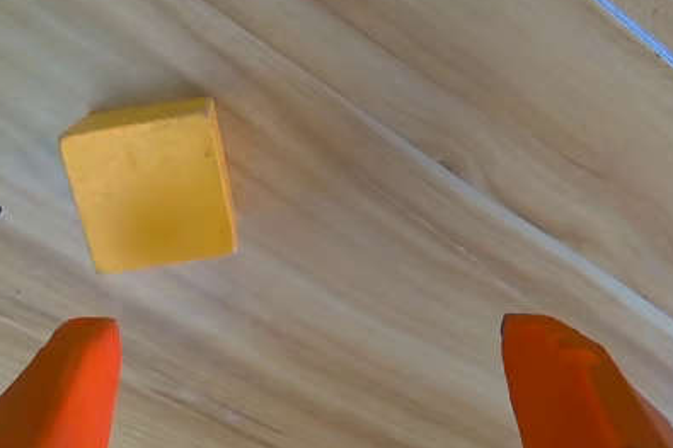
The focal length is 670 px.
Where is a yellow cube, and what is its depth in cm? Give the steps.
Location: (143, 164)
Opposite edges: (73, 197), (226, 173)
Apparent span = √((226 − 73)² + (197 − 173)²) = 155 px
Real span ≈ 4.0 cm
Depth = focal length × real span / apparent span = 670 × 4.0 / 155 = 17.3 cm
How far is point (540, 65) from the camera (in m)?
0.209
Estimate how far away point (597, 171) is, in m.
0.225
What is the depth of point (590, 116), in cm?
21.7
